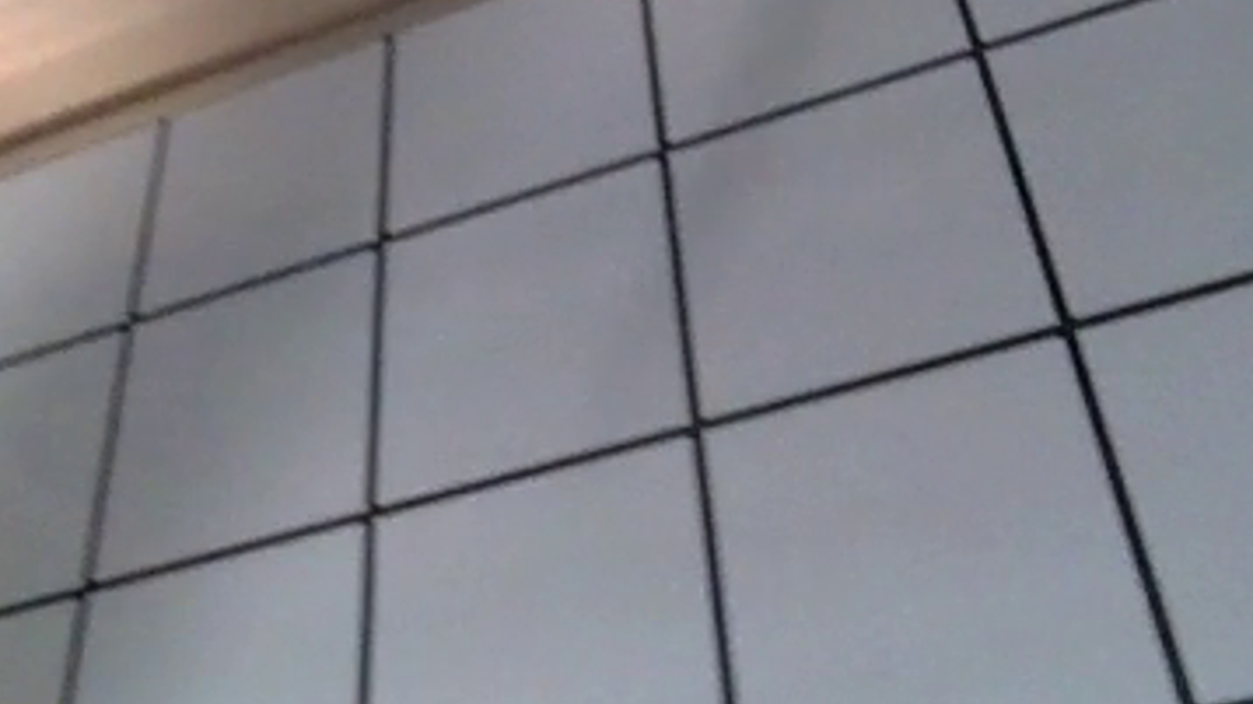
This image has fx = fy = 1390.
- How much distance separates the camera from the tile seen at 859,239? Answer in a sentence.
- That's 0.388 metres.
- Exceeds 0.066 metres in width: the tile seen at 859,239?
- yes
